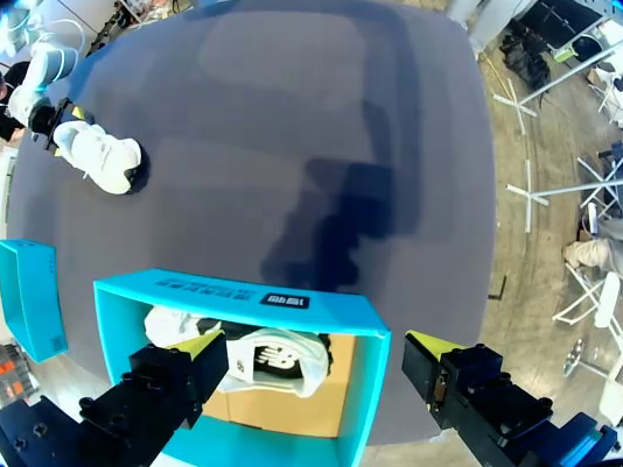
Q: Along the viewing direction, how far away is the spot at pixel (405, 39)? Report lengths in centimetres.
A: Roughly 35.6cm.
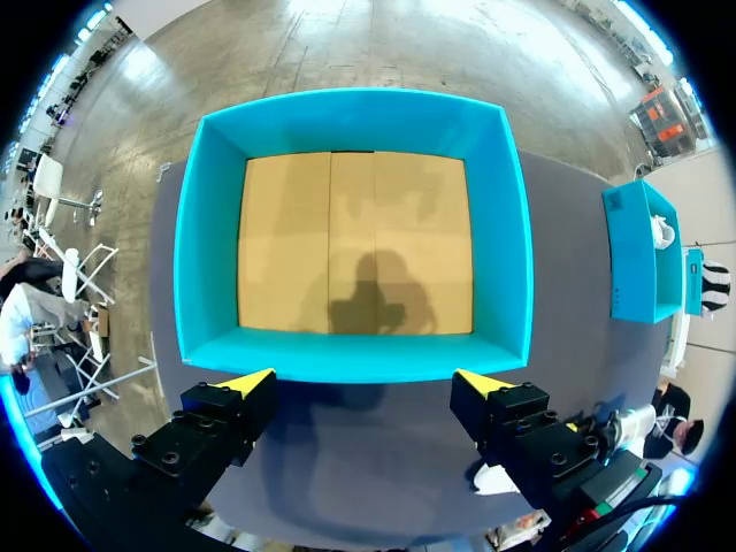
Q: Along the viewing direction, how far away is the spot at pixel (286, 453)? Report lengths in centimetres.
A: Roughly 34.2cm.
